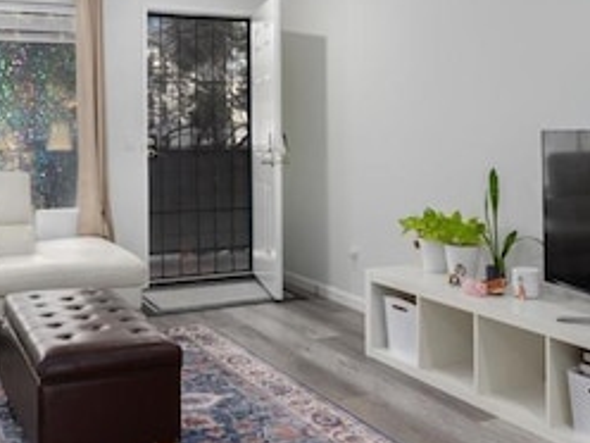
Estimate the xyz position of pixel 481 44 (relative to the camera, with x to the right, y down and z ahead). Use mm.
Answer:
(961, -936, 3798)

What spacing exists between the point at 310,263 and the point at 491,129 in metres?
2.10

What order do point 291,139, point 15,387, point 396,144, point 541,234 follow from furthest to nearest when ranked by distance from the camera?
point 291,139 → point 396,144 → point 541,234 → point 15,387

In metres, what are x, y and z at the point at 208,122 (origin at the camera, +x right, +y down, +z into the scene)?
(-0.78, -0.89, 6.31)

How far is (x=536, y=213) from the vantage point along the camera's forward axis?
3.57 m

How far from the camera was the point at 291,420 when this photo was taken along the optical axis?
3082 millimetres

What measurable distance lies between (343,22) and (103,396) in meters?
3.27

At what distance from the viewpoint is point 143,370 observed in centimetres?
250

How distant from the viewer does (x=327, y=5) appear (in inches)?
198

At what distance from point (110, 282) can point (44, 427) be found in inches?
75.7

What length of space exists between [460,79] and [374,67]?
0.79 m

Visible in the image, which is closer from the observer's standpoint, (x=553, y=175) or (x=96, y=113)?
(x=553, y=175)

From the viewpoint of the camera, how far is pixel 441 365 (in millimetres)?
3657

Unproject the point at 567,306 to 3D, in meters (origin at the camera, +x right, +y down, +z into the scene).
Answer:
(1.13, 0.33, 3.26)

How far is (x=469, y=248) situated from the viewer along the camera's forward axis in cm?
359

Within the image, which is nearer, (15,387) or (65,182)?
(15,387)

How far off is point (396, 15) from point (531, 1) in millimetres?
1036

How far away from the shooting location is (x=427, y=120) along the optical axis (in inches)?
165

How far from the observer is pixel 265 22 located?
5.12 meters

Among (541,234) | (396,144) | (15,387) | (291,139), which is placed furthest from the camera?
(291,139)

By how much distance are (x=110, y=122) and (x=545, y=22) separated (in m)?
3.12

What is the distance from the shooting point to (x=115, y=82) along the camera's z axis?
5218mm
